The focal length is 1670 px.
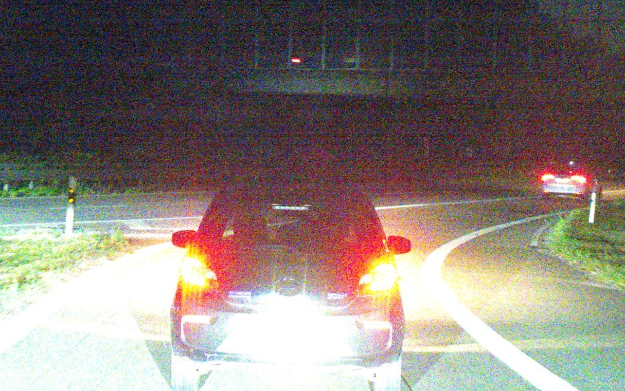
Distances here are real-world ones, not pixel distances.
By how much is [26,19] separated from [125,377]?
64.2 meters

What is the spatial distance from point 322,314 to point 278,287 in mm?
319

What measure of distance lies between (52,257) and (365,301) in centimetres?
1370

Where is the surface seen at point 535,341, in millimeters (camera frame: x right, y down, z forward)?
(2229, 1447, 16688)

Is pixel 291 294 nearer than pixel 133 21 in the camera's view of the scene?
Yes

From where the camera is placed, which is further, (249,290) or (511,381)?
(511,381)

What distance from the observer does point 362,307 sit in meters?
10.4

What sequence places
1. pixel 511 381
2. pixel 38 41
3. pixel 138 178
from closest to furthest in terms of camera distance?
1. pixel 511 381
2. pixel 138 178
3. pixel 38 41

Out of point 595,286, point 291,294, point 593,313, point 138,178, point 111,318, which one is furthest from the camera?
point 138,178

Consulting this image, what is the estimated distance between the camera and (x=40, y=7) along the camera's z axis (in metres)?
74.9

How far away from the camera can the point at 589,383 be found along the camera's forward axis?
13.4 m

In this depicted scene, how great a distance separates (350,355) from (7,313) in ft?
23.0

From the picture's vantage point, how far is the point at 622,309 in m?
21.7

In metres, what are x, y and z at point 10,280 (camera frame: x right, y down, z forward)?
(-3.57, 0.99, 19.58)

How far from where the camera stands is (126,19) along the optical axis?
260 ft

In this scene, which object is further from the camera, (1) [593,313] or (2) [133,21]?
(2) [133,21]

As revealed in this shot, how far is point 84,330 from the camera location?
51.7 feet

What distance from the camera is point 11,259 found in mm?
23861

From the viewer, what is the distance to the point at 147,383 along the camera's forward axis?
12258mm

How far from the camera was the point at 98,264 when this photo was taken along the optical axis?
76.2 feet

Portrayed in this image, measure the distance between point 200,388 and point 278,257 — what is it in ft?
3.36

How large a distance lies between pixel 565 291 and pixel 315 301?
14.2 m

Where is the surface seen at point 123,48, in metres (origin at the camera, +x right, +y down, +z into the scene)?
(-8.92, -6.91, 78.71)
